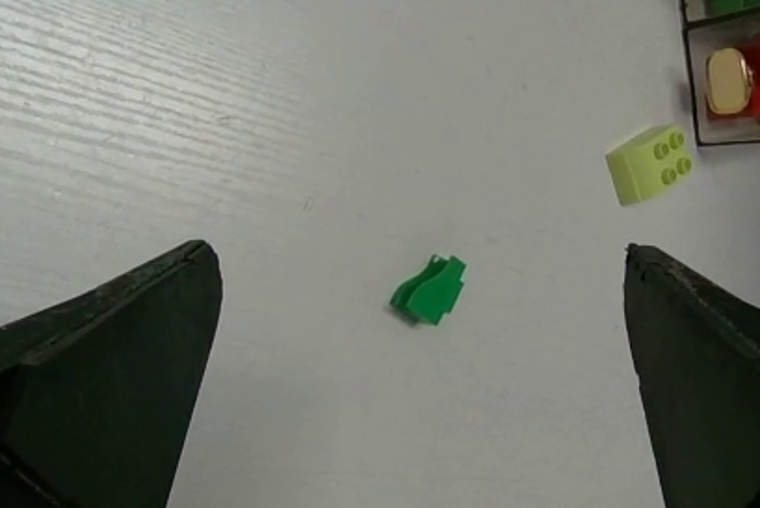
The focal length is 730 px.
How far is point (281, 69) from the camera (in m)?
0.306
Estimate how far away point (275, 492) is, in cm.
29.6
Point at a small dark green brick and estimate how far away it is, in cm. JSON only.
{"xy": [428, 287], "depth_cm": 32.8}
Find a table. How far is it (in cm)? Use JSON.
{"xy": [88, 97], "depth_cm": 26.1}
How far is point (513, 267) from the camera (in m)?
0.377
